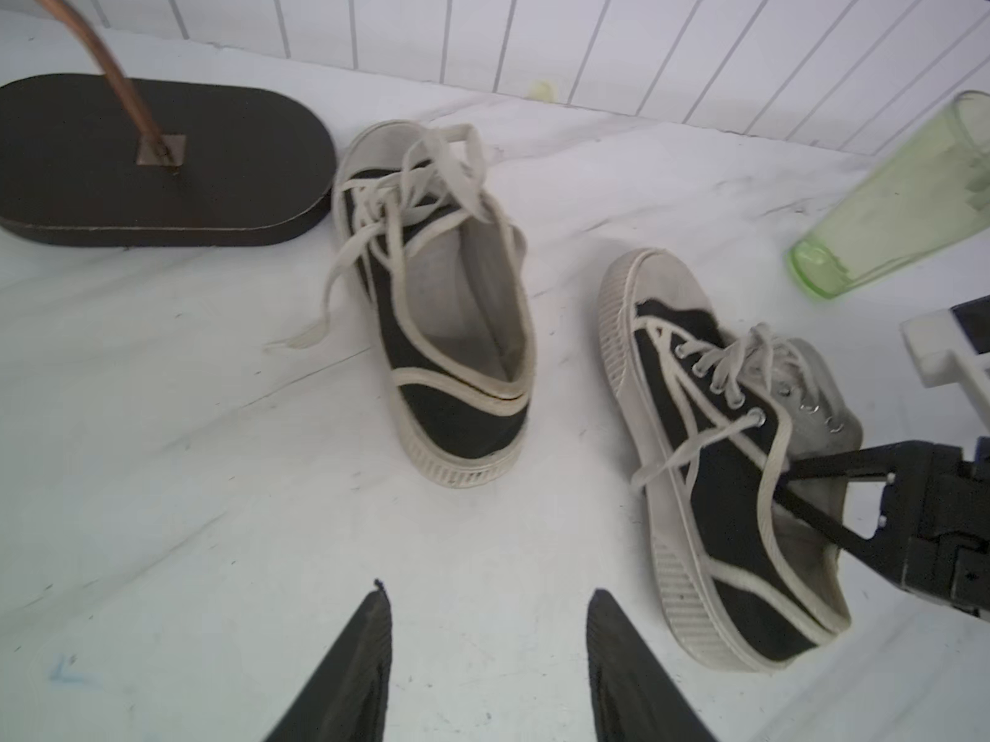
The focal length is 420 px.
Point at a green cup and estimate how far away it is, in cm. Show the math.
Location: (919, 205)
Endpoints: (898, 147), (942, 249)
Apparent size = √((942 − 898)² + (249 − 147)²) = 111 px
Physical size ≈ 7.6 cm
Distance from the camera = focal length × physical size ÷ apparent size = 420 × 7.6 ÷ 111 = 28.8 cm
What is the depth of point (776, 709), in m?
0.25
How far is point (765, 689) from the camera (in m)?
0.25
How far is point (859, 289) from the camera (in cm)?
39.5
